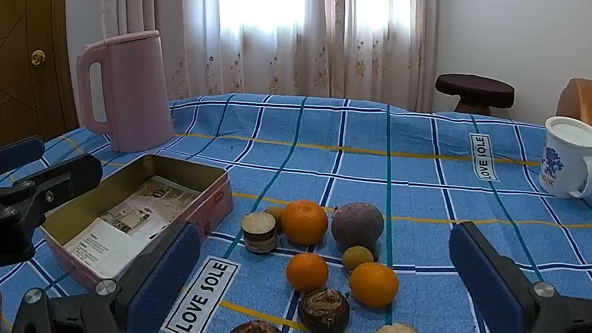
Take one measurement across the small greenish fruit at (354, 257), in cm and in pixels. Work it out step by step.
True size ≈ 2.8 cm
Opposite edges: (342, 264), (370, 249)
Size in pixels = sqrt((370 - 342)^2 + (264 - 249)^2) = 32 px
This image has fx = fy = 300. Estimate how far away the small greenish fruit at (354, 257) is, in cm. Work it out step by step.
Distance = focal length * true size / size in pixels = 300 * 2.8 / 32 = 26.2 cm
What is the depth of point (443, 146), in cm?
45.8
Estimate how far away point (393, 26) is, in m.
2.050
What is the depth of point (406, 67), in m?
2.182
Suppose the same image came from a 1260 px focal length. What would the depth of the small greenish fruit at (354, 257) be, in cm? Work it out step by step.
Distance = focal length * true size / size in pixels = 1260 * 2.8 / 32 = 110.2 cm
